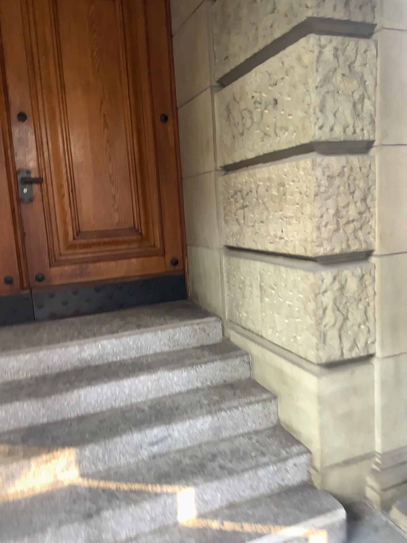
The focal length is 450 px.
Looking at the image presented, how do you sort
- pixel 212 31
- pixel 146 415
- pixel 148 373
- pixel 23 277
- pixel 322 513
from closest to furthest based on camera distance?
1. pixel 322 513
2. pixel 146 415
3. pixel 148 373
4. pixel 212 31
5. pixel 23 277

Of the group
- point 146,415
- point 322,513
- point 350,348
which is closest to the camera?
point 322,513

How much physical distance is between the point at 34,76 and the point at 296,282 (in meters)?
2.26

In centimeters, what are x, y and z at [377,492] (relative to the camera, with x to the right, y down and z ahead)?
(86, 112, 223)

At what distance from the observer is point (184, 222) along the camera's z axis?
358cm

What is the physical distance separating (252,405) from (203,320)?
74 centimetres

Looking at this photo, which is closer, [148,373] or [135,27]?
[148,373]

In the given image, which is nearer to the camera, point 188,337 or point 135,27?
point 188,337

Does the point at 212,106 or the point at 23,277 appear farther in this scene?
the point at 23,277

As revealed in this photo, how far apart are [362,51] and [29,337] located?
7.98 feet

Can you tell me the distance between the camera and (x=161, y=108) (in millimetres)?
3381

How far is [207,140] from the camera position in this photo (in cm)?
290

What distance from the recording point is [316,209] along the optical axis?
6.78ft

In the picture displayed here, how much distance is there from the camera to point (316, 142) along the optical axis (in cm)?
207

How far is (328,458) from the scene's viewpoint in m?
2.26

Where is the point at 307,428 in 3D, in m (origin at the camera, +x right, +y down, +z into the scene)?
(0.52, 0.81, 2.24)

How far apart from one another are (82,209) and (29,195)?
1.21 ft

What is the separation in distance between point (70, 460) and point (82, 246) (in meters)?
1.59

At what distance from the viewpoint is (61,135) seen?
3.16 m

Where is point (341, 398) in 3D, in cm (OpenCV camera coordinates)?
(69, 66, 222)

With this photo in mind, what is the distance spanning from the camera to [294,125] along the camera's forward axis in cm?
209

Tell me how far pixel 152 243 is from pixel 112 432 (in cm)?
159

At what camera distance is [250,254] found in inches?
102
